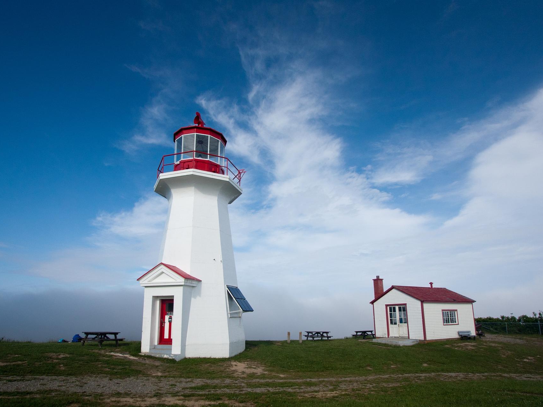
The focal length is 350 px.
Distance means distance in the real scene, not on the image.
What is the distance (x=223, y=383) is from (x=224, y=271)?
6960 millimetres

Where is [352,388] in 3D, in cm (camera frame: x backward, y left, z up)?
(-1190, -276, -631)

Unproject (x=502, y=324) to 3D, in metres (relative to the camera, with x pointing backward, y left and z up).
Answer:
(-32.78, -21.94, -11.51)

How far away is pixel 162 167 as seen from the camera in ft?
62.5

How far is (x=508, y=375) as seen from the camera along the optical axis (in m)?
15.8

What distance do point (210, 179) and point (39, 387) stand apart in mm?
11097

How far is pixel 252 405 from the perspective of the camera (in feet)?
30.6

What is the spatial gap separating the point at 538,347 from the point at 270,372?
67.4 ft

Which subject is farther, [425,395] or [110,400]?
[425,395]

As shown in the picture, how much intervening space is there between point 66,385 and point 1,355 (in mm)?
4518

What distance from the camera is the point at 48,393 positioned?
938 centimetres

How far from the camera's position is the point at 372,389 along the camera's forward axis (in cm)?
1175

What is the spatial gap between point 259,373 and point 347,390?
420cm

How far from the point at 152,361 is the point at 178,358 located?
3.74 feet

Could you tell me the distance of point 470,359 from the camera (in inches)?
735

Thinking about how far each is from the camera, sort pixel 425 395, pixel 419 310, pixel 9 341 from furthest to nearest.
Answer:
pixel 419 310, pixel 9 341, pixel 425 395

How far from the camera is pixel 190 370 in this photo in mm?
13962

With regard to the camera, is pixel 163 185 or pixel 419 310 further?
pixel 419 310

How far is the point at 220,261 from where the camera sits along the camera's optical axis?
1824 cm

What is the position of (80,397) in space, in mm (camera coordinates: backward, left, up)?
(-9077, 4820, -4914)

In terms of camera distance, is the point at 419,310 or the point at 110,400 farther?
the point at 419,310

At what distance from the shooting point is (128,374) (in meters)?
12.5

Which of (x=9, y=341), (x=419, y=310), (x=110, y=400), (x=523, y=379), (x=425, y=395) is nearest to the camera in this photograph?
(x=110, y=400)
